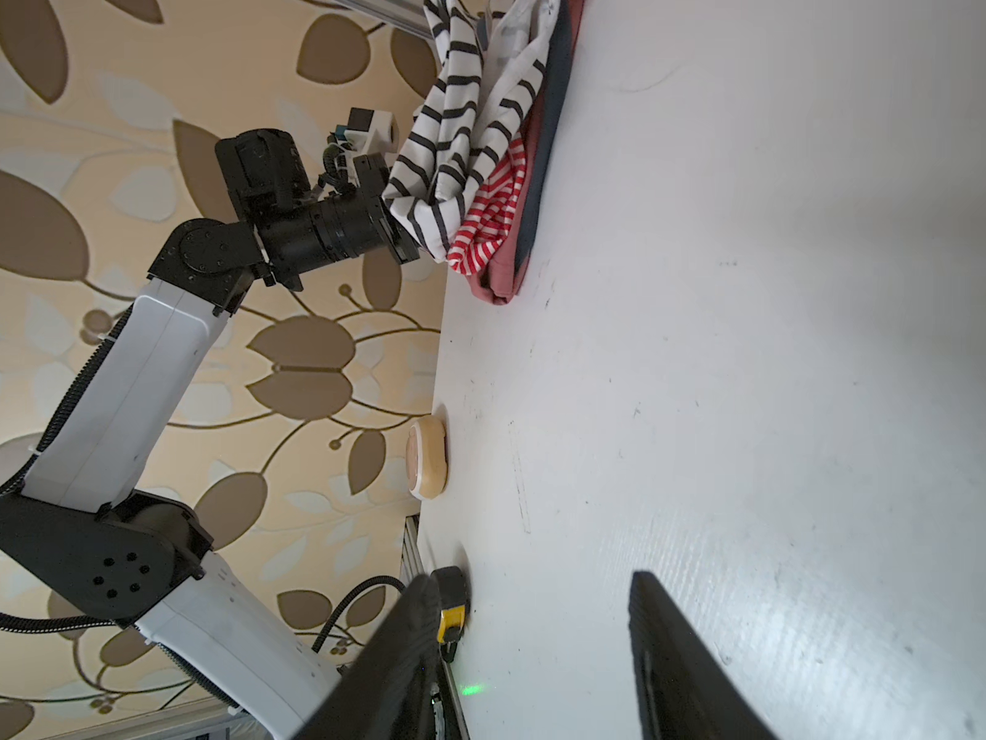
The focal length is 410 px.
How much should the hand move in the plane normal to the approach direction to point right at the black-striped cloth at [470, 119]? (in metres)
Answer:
Left: 0.045 m, then up: 0.104 m.
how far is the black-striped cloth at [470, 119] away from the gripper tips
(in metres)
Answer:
Roughly 0.334 m.
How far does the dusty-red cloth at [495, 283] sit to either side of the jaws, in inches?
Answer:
Left: 1.0 in.
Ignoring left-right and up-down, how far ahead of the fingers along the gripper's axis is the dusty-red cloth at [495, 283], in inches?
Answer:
Roughly 10.9 in.
